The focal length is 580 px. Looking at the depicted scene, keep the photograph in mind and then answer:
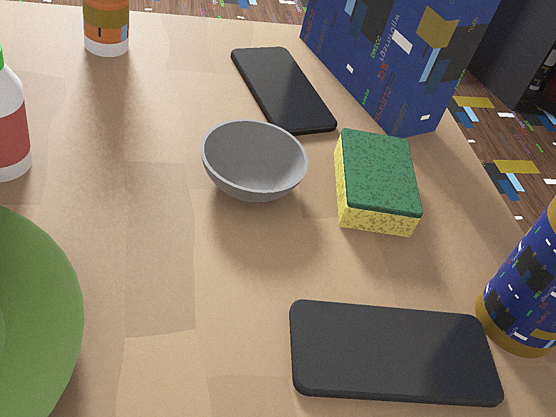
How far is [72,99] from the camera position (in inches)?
20.89

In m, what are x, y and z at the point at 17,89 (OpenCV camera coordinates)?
(-0.185, -0.085, 0.412)

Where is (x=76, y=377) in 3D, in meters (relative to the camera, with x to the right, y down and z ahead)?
(-0.124, 0.103, 0.355)

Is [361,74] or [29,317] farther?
[361,74]

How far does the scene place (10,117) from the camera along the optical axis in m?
0.41

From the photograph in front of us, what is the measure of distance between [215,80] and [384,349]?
0.33 m

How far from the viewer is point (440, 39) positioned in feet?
1.66

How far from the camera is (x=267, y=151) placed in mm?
517

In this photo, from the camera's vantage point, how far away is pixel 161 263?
42.6 cm

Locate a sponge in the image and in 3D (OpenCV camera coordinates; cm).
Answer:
[376,183], at (8.3, -2.1, 48.7)

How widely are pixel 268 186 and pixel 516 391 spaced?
0.810 ft

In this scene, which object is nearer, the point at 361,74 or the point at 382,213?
the point at 382,213

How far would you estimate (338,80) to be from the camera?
64.2 centimetres

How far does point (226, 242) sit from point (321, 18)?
31.7 cm

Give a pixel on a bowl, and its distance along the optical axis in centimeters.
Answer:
(253, 160), 51.7 centimeters

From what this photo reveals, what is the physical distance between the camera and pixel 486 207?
54.4cm

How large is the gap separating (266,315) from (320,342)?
43mm

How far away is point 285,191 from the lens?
0.46m

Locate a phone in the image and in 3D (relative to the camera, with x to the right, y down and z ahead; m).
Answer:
(283, 90), at (0.005, -0.120, 0.593)

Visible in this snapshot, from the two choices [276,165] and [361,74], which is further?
[361,74]
